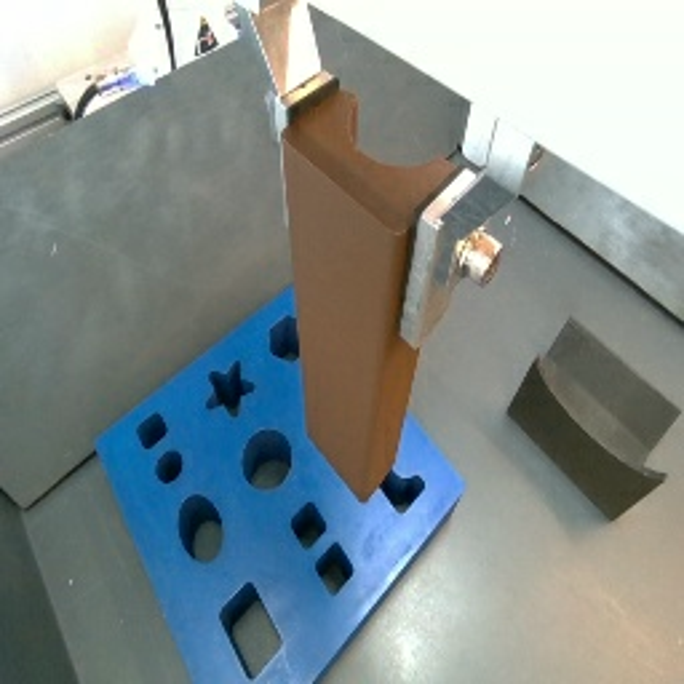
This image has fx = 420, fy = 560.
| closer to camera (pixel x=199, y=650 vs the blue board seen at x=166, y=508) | Pixel x=199, y=650. |
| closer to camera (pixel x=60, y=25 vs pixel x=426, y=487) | Pixel x=426, y=487. |
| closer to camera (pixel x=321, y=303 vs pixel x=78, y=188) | Pixel x=321, y=303. |
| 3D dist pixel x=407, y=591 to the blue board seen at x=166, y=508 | 20.8 cm. |
